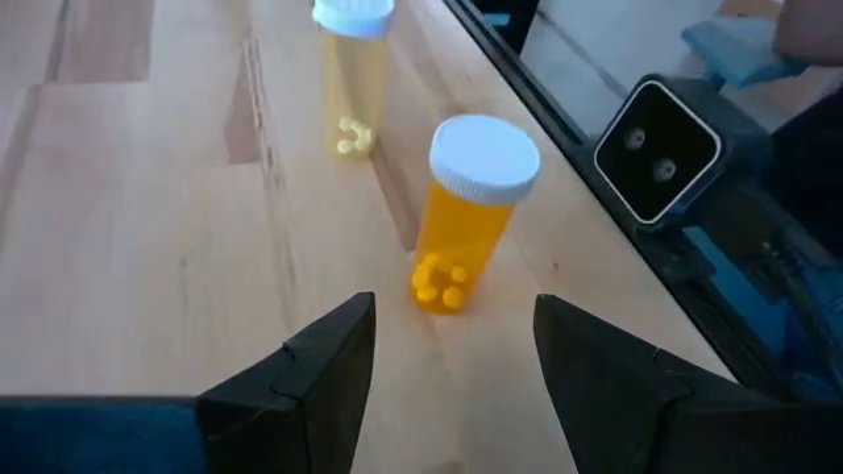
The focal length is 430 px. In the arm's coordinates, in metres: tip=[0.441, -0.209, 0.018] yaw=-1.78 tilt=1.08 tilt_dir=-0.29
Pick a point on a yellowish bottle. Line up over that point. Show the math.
Yellowish bottle: at (352, 73)
Where the gripper would land: (443, 365)
Error right in the picture: about -0.038 m
Error up in the picture: about 0.089 m
Picture right, in the arm's axes = (cos(yaw), sin(yaw)) = (cos(-1.78), sin(-1.78)) = (-0.208, -0.978)
Picture up, in the arm's axes = (-sin(yaw), cos(yaw)) = (0.978, -0.208)
Move = error right * picture right + error up * picture up = -0.038 * (-0.208, -0.978) + 0.089 * (0.978, -0.208) = (0.095, 0.019) m
Goal = tip + move = (0.441, -0.209) + (0.095, 0.019) = (0.536, -0.190) m
Length of the move = sqrt(0.095^2 + 0.019^2) = 0.097 m
Lined up before the move (within 0.02 m)? 0.097 >= 0.02, so no
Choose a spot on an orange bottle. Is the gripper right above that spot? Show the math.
Orange bottle: at (470, 210)
Where the gripper would land: (443, 365)
Error right in the picture: about -0.002 m
Error up in the picture: about 0.015 m
Picture right, in the arm's axes = (cos(yaw), sin(yaw)) = (cos(-1.78), sin(-1.78)) = (-0.208, -0.978)
Picture up, in the arm's axes = (-sin(yaw), cos(yaw)) = (0.978, -0.208)
Move = error right * picture right + error up * picture up = -0.002 * (-0.208, -0.978) + 0.015 * (0.978, -0.208) = (0.015, -0.001) m
Goal = tip + move = (0.441, -0.209) + (0.015, -0.001) = (0.456, -0.210) m
Length of the move = sqrt(0.015^2 + (-0.001)^2) = 0.015 m
Lined up (within 0.02 m)? 0.015 < 0.02, so yes
